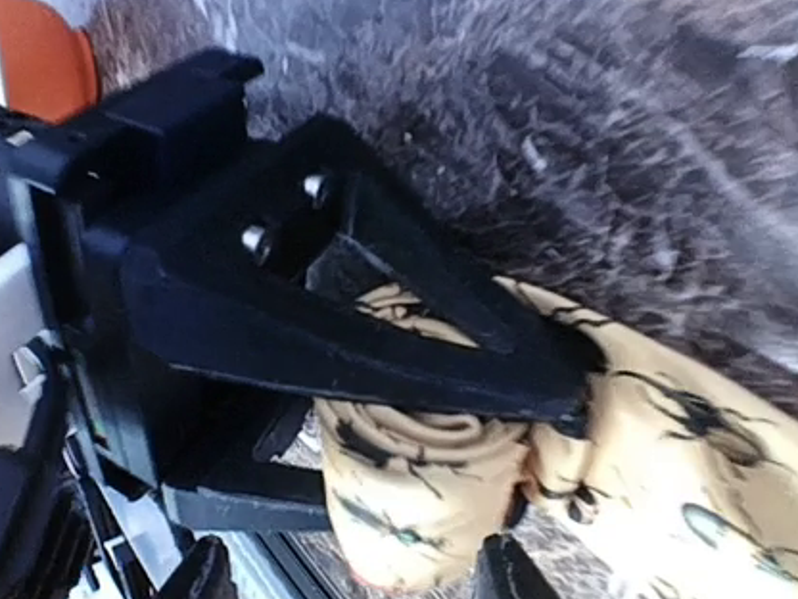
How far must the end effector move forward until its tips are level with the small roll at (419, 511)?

0.6 inches

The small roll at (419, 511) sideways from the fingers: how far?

0.4 inches right

